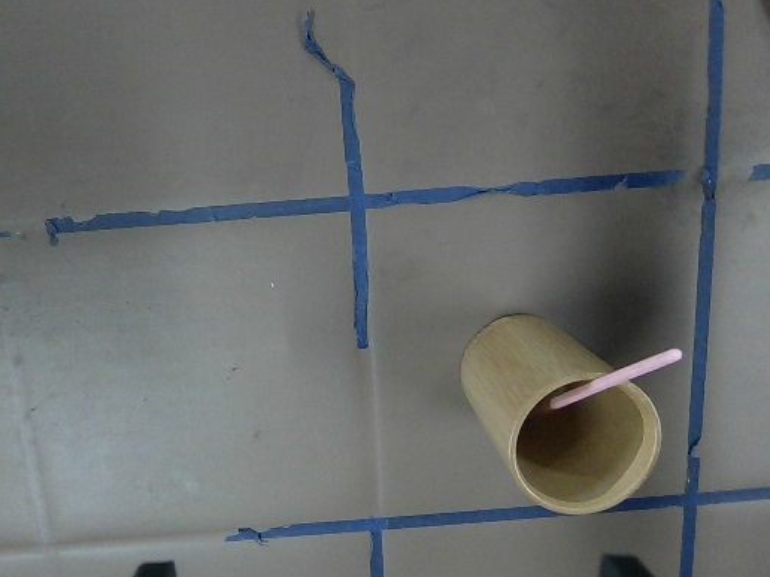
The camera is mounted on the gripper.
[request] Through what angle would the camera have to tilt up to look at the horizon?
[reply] approx. 78°
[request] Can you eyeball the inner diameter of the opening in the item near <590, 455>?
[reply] approx. 0.07m
